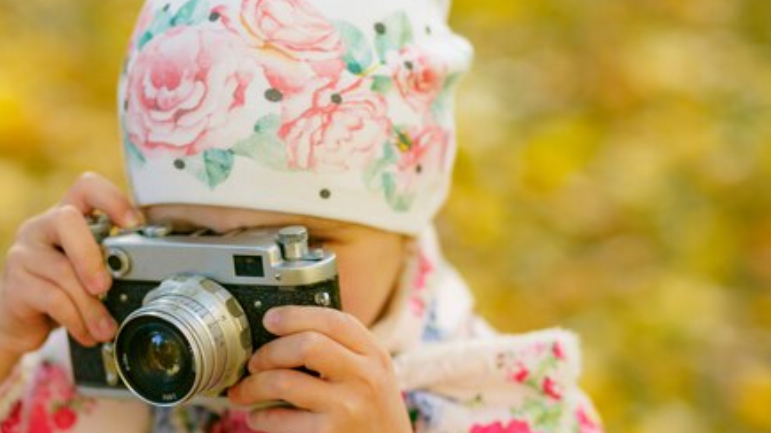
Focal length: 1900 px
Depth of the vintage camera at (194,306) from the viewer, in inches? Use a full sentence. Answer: The depth of the vintage camera at (194,306) is 34.6 in.
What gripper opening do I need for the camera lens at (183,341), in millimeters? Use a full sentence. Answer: The physical width of the camera lens at (183,341) comes out to 56 mm.
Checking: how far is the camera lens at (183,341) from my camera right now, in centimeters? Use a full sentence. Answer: The depth of the camera lens at (183,341) is 86.8 cm.
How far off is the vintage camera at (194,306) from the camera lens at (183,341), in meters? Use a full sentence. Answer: The real-world distance between the camera lens at (183,341) and the vintage camera at (194,306) is approximately 0.020 m.
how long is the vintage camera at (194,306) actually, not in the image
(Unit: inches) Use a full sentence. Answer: The overall length of the vintage camera at (194,306) works out to 5.2 in.
